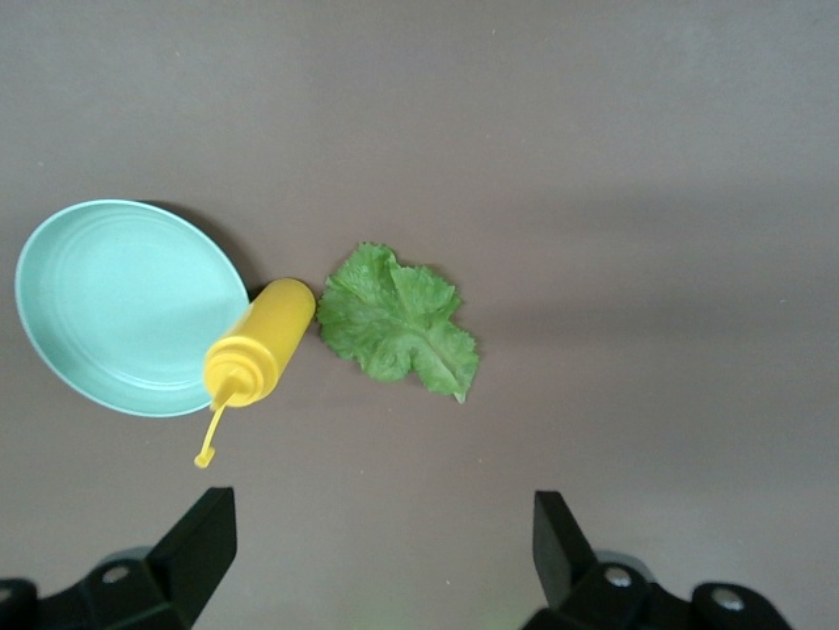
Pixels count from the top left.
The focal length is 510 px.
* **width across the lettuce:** 10.7 cm
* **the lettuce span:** 15.3 cm
